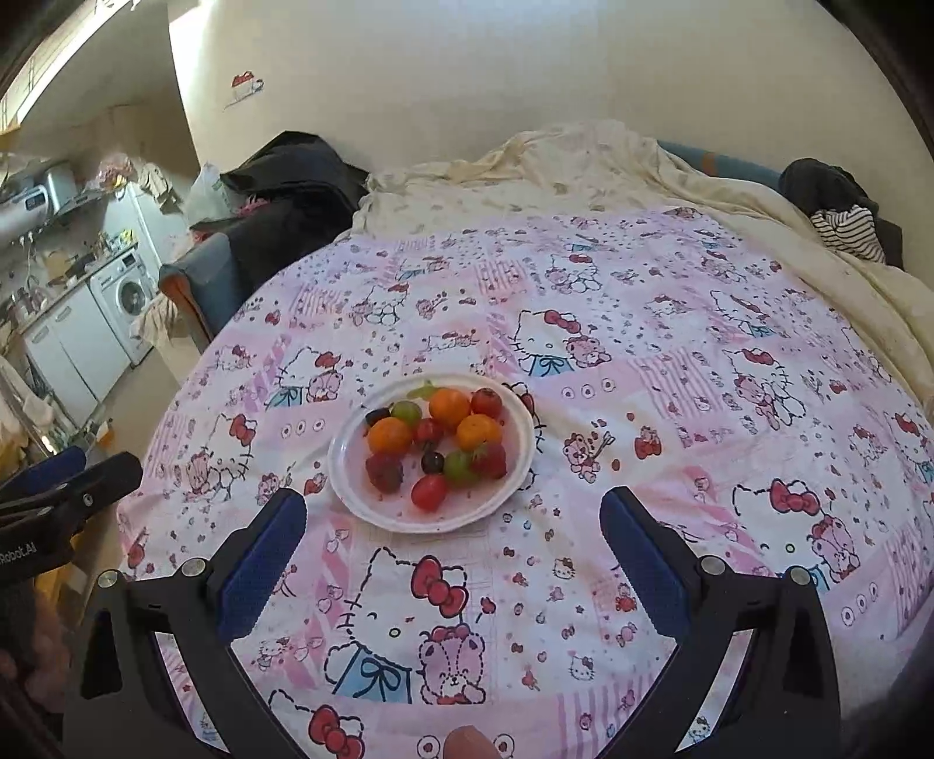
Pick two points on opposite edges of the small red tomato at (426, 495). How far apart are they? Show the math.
True size ≈ 3.5 cm
Endpoints: (418, 507), (441, 474)
Size in the image = √((441 - 418)² + (507 - 474)²) = 40 px
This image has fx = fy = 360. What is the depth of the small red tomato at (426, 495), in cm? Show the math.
Distance from the camera = focal length · true size / size in the image = 360 · 3.5 / 40 = 31.5 cm
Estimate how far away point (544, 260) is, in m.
0.595
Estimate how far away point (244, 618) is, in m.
0.064
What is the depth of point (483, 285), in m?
0.571
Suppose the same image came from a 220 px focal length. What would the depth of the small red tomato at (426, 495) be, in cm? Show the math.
Distance from the camera = focal length · true size / size in the image = 220 · 3.5 / 40 = 19.2 cm
